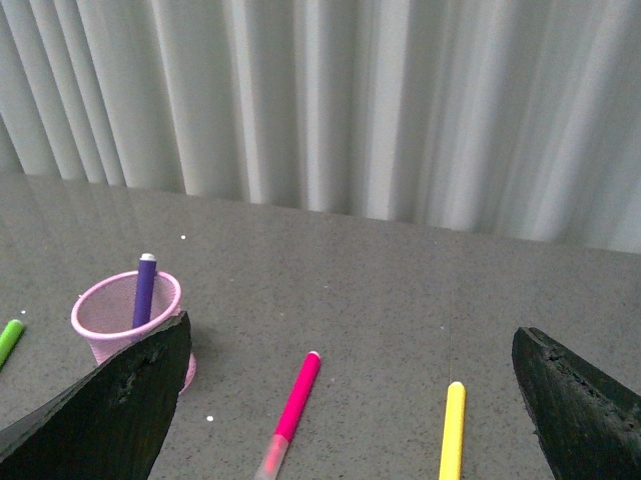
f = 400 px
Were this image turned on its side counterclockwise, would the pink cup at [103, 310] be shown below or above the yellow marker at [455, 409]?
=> below
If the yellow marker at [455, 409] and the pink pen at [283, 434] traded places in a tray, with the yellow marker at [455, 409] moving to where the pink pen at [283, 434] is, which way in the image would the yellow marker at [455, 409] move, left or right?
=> left
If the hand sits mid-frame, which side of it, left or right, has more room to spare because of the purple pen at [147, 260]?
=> right
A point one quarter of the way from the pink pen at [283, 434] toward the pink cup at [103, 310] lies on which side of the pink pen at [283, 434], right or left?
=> left
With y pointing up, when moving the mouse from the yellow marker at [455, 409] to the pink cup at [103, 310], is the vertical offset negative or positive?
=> positive
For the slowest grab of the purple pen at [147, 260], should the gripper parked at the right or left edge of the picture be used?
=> right
